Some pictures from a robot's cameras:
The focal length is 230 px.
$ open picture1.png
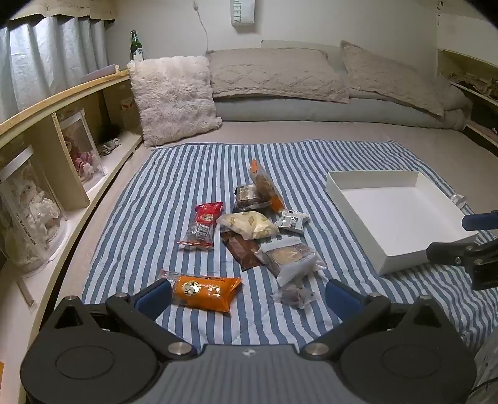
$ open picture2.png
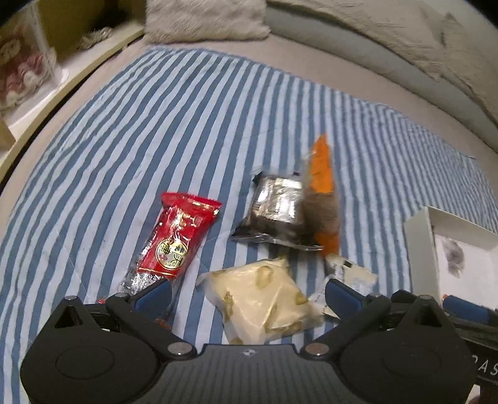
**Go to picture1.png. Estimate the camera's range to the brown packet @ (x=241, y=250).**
About 396 mm.

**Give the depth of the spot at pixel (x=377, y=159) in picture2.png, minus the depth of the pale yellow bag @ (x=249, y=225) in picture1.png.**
-90 mm.

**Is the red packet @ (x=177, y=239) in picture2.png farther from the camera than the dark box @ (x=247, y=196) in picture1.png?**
No.

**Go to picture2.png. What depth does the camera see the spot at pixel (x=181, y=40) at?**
About 400 mm.

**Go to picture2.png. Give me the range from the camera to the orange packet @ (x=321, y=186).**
About 144 mm.

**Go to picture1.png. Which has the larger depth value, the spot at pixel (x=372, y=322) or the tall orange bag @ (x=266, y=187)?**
The tall orange bag @ (x=266, y=187).

